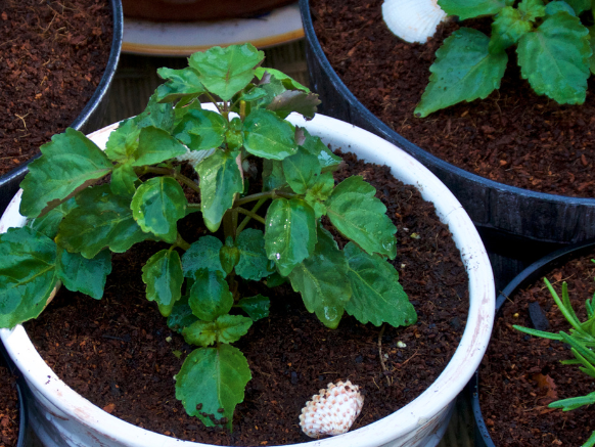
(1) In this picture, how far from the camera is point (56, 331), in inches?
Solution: It's roughly 33.1in from the lens.
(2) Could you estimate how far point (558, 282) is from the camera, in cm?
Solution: Somewhere near 89.8cm.
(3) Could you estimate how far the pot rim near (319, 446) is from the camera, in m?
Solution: 0.779m or so.
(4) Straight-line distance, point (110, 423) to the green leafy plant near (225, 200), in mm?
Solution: Roughly 134mm.
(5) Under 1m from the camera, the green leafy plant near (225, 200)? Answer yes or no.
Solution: yes
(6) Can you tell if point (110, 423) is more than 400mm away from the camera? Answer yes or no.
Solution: yes
